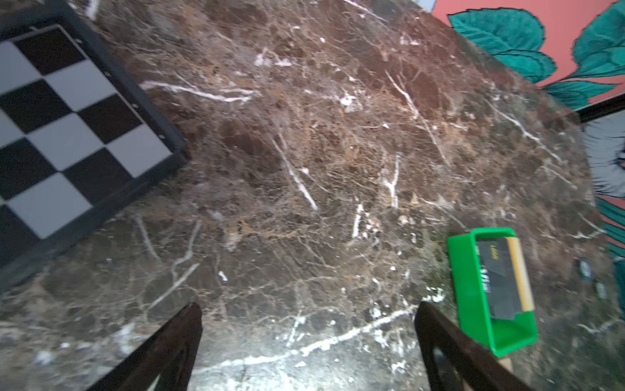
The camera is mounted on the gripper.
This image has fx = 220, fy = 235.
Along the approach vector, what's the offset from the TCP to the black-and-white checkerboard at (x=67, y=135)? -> 8.1 centimeters forward.
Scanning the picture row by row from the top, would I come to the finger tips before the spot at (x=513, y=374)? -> Yes.
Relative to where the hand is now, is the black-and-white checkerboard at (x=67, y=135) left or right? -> That's left.
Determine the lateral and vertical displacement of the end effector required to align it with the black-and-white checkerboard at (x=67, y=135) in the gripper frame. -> Move 15.2 centimeters left and 5.3 centimeters up.
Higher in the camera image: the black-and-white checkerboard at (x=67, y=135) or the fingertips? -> The black-and-white checkerboard at (x=67, y=135) is higher in the camera image.
